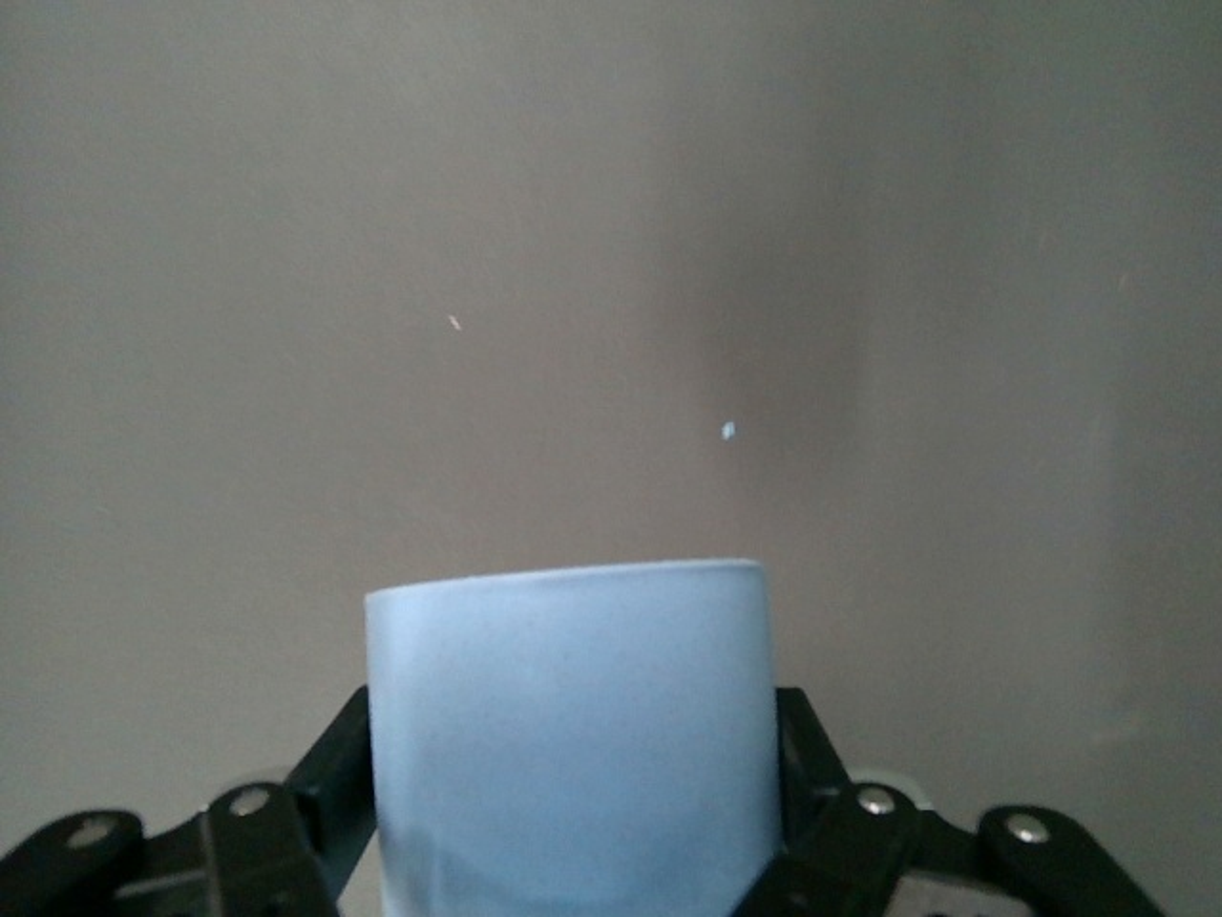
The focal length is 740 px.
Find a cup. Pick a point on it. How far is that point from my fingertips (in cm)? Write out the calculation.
Where the fingertips would meet: pixel (567, 730), depth ≈ 16.4 cm
Cup: pixel (575, 721), depth ≈ 10.8 cm
Ahead = object depth − fingertip depth = 10.8 − 16.4 = -5.6 cm
Right of the fingertips ≈ 0.5 cm
Down from the fingertips ≈ -2.2 cm
Straight-line distance = √(ahead² + right² + down²) = √((-5.6)² + 0.5² + (-2.2)²) = 6.0 cm
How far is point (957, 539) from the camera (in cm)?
38.6
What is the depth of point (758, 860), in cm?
11.8
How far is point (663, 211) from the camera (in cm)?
37.6
